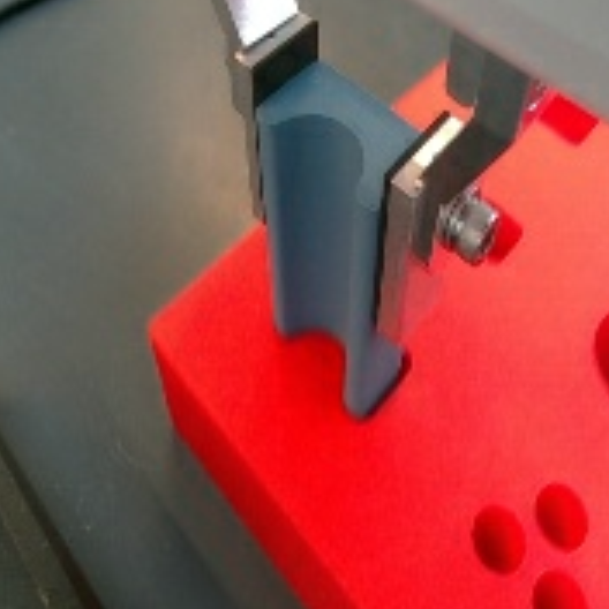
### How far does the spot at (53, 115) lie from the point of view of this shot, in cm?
Approximately 29.4cm.

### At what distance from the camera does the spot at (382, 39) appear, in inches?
Approximately 13.2in.

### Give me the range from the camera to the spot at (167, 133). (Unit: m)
Approximately 0.290m.

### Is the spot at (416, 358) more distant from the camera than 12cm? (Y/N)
Y.

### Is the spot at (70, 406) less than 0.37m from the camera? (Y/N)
Y.

